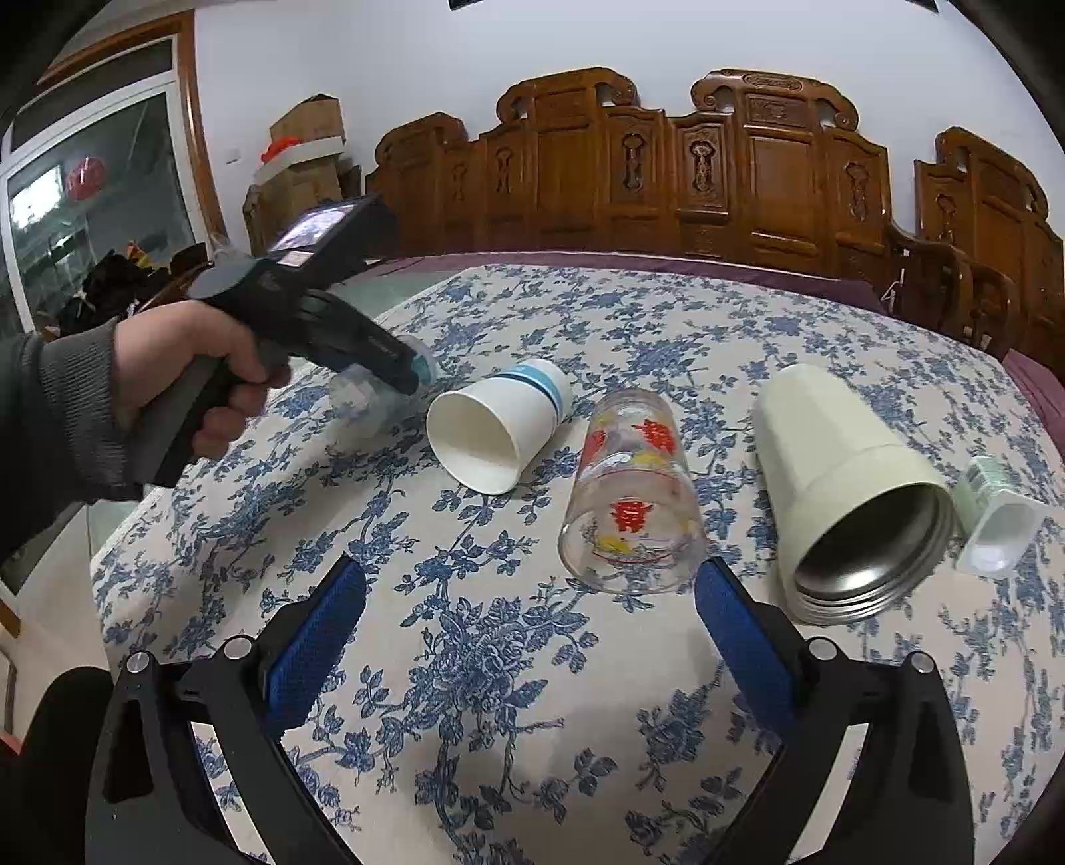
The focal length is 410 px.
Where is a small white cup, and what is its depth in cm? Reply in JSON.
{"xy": [486, 430], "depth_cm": 24.0}
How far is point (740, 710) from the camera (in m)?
0.13
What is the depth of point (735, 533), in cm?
20.5
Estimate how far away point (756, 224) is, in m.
0.92
